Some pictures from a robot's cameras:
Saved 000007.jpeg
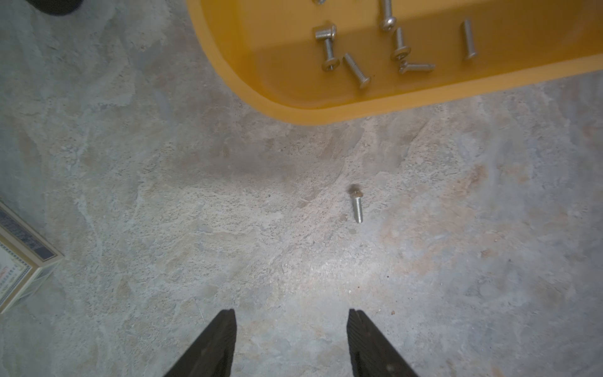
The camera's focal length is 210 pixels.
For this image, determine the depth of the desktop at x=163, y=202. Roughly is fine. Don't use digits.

sixteen centimetres

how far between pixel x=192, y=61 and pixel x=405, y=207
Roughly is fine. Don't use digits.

eighteen centimetres

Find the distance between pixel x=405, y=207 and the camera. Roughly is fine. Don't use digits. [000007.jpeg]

sixteen centimetres

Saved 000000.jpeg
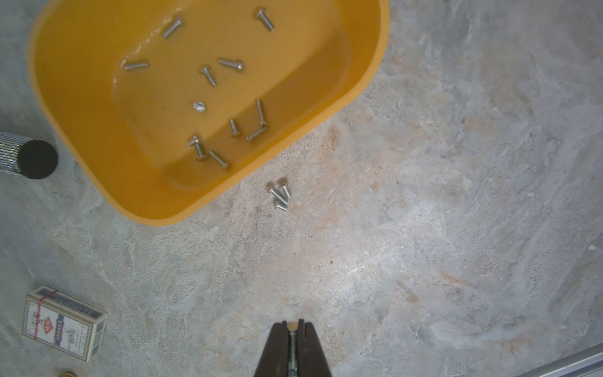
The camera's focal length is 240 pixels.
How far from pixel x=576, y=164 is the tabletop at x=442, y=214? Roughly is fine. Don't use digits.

twelve centimetres

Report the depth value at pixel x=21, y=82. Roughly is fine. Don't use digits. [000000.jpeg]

twenty-three centimetres

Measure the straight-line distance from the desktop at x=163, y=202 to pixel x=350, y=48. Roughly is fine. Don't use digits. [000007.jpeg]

seventeen centimetres

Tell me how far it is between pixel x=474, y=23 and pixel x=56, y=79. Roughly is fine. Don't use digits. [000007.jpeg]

twenty-eight centimetres

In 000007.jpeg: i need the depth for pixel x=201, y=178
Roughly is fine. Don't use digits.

sixteen centimetres

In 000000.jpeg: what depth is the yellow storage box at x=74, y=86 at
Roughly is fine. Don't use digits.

nineteen centimetres

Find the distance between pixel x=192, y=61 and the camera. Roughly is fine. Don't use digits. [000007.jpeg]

fourteen centimetres

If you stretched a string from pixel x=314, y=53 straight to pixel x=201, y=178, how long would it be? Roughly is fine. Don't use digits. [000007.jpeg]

eleven centimetres

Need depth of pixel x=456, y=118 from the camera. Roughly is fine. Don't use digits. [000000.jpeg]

twenty-one centimetres

